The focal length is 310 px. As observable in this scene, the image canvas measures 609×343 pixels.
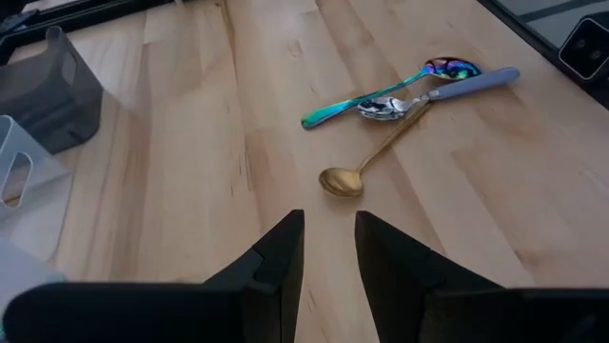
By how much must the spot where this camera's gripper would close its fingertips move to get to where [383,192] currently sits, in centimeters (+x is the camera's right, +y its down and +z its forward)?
(5.8, -0.3, 16.2)

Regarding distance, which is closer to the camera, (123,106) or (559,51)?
(559,51)

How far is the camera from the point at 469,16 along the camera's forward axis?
1.284ft

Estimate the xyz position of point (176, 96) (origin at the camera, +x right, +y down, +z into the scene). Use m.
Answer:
(-0.168, -0.100, 0.396)

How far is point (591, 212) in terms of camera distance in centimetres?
23.4

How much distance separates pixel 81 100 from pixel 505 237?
461 millimetres

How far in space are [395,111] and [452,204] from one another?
0.107 m

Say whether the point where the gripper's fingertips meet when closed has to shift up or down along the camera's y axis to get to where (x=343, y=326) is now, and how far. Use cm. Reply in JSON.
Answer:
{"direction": "down", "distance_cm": 8.8}

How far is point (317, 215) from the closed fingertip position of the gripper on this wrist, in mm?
160

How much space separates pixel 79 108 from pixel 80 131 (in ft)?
0.092

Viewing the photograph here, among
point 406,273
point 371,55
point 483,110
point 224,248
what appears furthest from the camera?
point 371,55

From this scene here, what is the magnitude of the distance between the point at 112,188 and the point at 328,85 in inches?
10.35

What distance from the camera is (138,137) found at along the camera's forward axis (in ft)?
1.191

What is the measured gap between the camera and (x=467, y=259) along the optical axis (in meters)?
0.229

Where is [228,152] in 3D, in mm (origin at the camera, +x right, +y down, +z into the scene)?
(-82, -23, 327)

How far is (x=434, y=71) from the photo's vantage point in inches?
12.67

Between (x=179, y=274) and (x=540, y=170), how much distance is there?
319 mm

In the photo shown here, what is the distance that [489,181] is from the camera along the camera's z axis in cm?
26.2

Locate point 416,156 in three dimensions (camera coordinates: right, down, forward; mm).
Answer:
(102, -17, 288)

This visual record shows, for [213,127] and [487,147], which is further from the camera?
[213,127]

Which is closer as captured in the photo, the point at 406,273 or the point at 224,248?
the point at 406,273

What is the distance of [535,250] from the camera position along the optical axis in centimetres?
22.5

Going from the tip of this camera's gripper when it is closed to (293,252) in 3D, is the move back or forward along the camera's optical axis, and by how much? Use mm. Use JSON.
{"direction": "back", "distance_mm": 35}

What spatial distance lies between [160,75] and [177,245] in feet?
0.880

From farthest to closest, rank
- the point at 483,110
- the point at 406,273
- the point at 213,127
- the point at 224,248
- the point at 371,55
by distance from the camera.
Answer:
the point at 371,55 > the point at 213,127 > the point at 483,110 > the point at 224,248 > the point at 406,273

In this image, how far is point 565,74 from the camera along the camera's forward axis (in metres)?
0.312

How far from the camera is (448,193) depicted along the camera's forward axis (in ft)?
0.857
